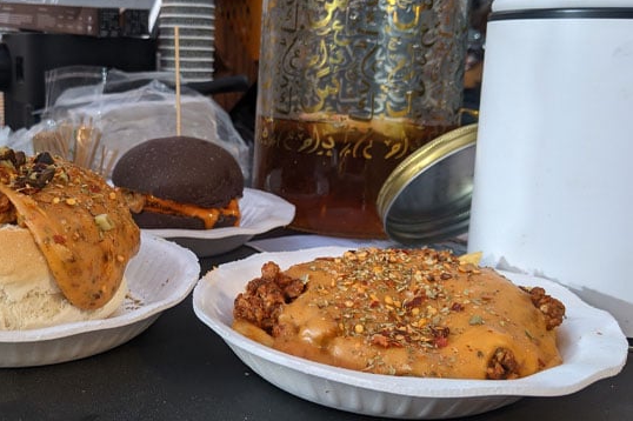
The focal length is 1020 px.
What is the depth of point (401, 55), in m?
0.735
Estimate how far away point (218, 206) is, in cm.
71.4
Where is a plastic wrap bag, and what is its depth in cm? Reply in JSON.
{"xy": [125, 117], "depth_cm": 96.1}
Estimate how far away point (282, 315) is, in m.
0.490
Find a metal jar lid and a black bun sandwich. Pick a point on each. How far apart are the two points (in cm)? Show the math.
Metal jar lid: at (431, 191), depth ≈ 64.8 cm
Black bun sandwich: at (180, 184), depth ≈ 70.1 cm
Gap in the image plane ≈ 16.1 cm
Depth gap = 70.1 − 64.8 = 5.3 cm
Distance = √(gap in the image plane² + depth gap²) = √(16.1² + 5.3²) = 16.9 cm
